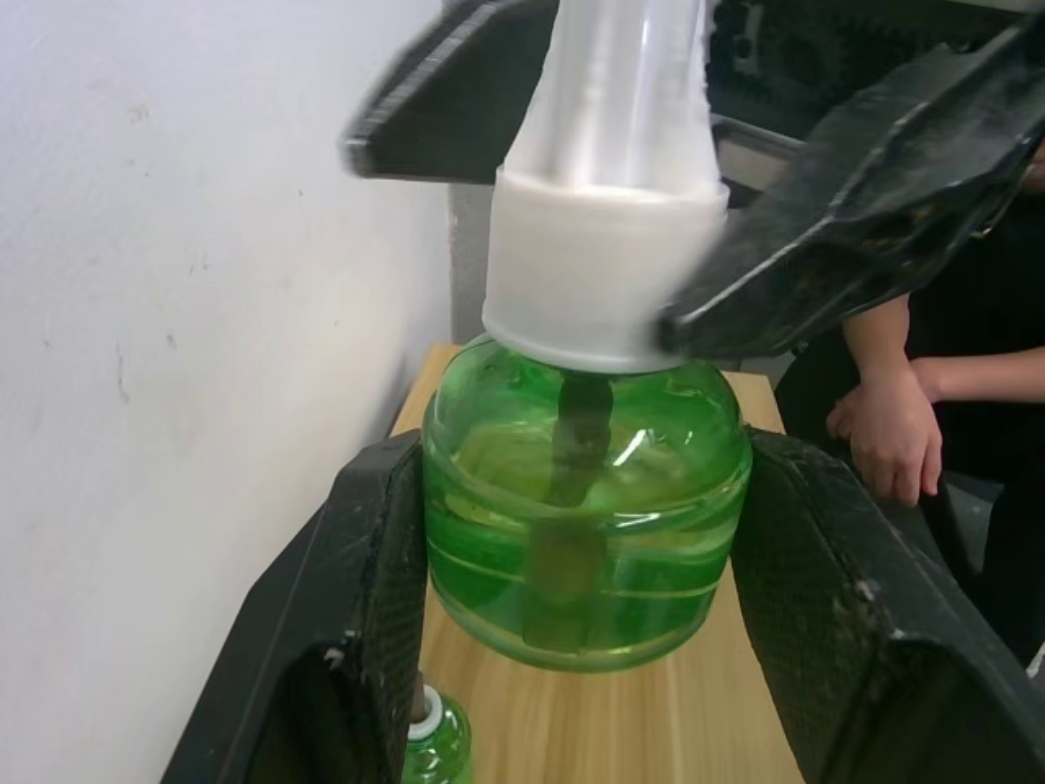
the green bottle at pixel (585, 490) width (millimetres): 38
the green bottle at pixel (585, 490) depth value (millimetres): 71
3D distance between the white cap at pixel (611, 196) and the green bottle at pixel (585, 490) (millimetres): 31
